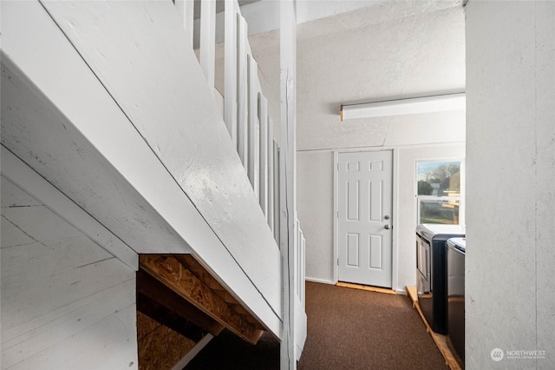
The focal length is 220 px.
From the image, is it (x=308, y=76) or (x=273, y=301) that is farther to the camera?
(x=308, y=76)

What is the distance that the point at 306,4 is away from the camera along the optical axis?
4.03 feet

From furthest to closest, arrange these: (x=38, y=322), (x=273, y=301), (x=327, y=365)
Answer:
(x=327, y=365) > (x=273, y=301) > (x=38, y=322)

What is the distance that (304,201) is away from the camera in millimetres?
3367

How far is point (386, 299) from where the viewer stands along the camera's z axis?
2709mm

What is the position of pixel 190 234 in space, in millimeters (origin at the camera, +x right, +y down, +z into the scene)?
(-215, 121, 540)

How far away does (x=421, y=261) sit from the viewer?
7.29 feet

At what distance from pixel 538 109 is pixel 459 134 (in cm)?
237

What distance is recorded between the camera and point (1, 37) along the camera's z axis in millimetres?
230

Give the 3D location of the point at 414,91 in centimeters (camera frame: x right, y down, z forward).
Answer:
(126, -85, 200)

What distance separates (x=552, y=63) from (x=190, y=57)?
1.01 metres

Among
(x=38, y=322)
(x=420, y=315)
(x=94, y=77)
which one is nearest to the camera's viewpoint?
(x=94, y=77)

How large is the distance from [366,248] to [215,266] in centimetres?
295

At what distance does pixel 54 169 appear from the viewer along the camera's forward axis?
0.45 metres

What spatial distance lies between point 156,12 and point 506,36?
116 cm

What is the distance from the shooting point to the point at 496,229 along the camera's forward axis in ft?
2.87

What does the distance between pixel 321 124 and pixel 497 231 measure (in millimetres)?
2068

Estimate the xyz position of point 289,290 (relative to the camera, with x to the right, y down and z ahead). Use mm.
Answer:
(61, 552, 1146)

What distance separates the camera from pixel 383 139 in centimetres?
283

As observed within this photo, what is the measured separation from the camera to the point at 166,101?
45cm

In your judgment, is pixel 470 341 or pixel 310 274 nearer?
pixel 470 341

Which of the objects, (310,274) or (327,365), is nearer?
(327,365)

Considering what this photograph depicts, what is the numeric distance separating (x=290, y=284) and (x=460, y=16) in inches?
70.1
